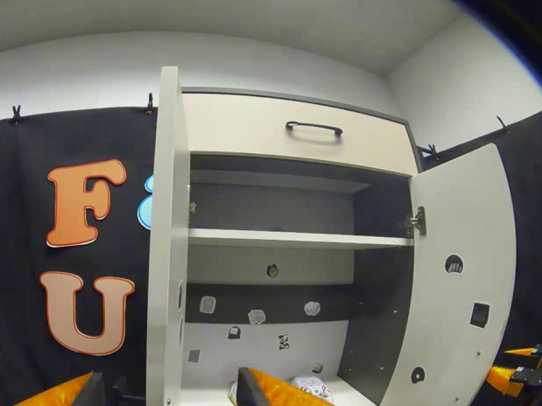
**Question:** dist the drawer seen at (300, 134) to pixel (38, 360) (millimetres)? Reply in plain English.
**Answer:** Taking depth into account, the drawer seen at (300, 134) and pixel (38, 360) are 1088mm apart.

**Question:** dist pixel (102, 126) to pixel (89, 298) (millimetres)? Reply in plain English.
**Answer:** Taking depth into account, pixel (102, 126) and pixel (89, 298) are 697mm apart.

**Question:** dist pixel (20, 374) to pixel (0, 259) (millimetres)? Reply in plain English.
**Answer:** Taking depth into account, pixel (20, 374) and pixel (0, 259) are 478mm apart.

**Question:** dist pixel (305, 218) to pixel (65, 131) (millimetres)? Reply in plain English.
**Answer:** Taking depth into account, pixel (305, 218) and pixel (65, 131) are 897mm apart.

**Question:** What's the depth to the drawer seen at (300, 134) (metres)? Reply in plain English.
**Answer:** The drawer seen at (300, 134) appears at a camera distance of 0.549m.

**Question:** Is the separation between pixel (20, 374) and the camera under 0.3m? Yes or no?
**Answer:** no

